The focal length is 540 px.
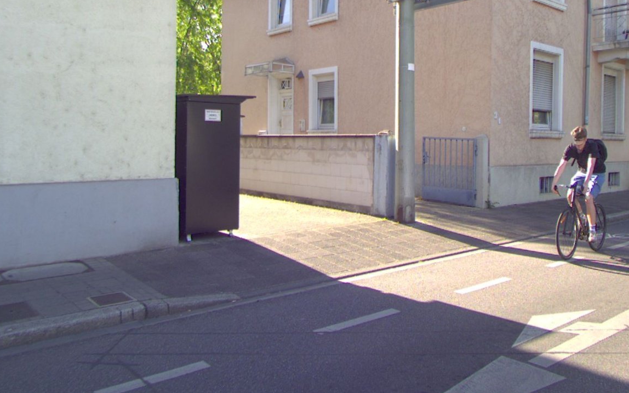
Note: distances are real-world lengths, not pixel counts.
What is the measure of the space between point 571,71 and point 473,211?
590 cm

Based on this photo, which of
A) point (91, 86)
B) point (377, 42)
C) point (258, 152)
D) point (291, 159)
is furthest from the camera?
point (377, 42)

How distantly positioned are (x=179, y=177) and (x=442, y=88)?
305 inches

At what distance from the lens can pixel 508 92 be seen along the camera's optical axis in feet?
40.7

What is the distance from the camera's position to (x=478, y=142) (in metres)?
12.0

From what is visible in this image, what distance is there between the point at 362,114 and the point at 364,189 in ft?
16.8

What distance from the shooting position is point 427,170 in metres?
13.5

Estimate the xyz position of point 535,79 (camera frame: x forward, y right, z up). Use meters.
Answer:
(13.43, 5.54, 2.82)

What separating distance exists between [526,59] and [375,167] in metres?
5.44

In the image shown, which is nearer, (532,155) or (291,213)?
(291,213)

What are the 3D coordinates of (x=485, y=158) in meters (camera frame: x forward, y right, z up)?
(11.99, 3.76, 0.82)

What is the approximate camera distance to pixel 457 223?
9.85m

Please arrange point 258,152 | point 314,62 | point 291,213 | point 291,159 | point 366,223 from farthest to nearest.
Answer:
point 314,62 → point 258,152 → point 291,159 → point 291,213 → point 366,223

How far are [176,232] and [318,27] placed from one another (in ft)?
33.2

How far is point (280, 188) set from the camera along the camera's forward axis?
12.4 m

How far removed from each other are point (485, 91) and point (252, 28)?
385 inches

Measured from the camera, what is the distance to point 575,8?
14219mm

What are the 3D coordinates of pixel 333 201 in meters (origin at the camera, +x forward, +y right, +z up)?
(11.04, 0.38, -0.10)

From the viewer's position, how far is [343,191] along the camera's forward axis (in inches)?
427

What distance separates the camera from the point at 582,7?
14.5 meters

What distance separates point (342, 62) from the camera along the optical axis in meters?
15.5

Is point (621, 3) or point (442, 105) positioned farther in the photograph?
point (621, 3)

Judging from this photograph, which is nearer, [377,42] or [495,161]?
[495,161]
